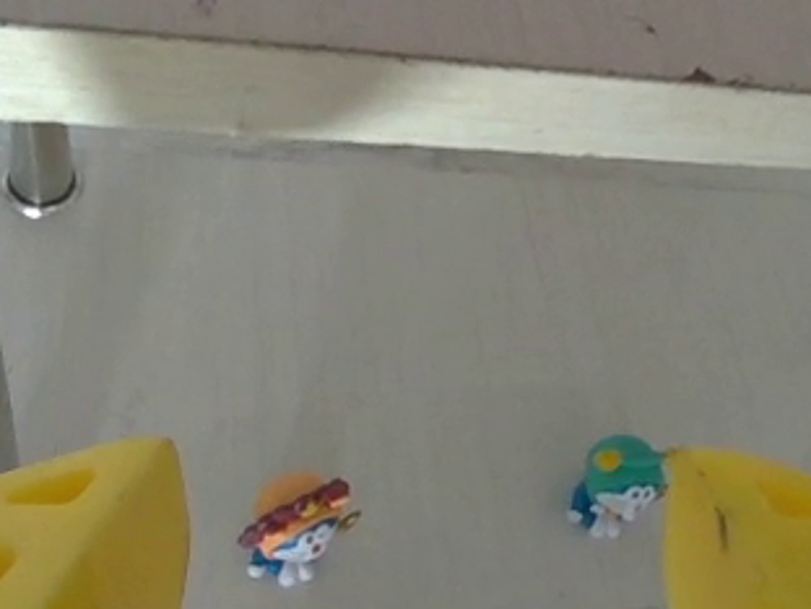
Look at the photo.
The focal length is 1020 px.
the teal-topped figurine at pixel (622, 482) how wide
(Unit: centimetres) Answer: 2.8 cm
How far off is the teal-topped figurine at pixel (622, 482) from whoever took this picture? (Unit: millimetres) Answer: 363 mm
